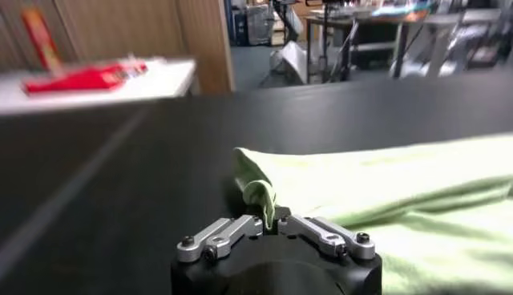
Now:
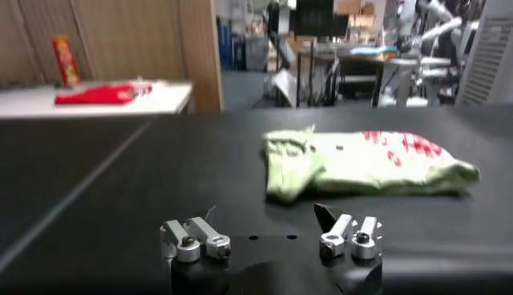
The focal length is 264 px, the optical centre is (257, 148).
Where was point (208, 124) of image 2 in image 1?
[224, 111]
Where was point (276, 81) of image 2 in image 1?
[283, 54]
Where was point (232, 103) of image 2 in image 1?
[239, 81]
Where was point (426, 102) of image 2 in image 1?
[453, 68]
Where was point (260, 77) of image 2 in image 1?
[264, 52]
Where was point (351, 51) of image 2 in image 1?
[372, 13]
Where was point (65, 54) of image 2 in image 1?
[39, 31]
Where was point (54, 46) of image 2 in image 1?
[25, 21]
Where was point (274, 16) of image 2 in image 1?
out of view
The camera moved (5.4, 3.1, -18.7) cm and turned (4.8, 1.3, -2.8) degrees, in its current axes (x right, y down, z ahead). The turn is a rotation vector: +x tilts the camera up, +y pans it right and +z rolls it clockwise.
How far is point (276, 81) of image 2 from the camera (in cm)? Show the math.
Match in image 1: (283, 54)
Lens distortion: small
Without the rotation = (283, 54) rotated by (-4.8, -1.3, 2.8) degrees = (280, 80)
Parallax in x = 280 − 276 = 4 px, too small to triangulate
Depth by eye ≈ 333.3 cm
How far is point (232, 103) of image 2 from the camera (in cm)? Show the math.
Match in image 1: (239, 81)
Lens distortion: small
Without the rotation = (239, 81) rotated by (-4.8, -1.3, 2.8) degrees = (236, 103)
Parallax in x = 236 − 232 = 4 px, too small to triangulate
Depth by eye ≈ 388.7 cm
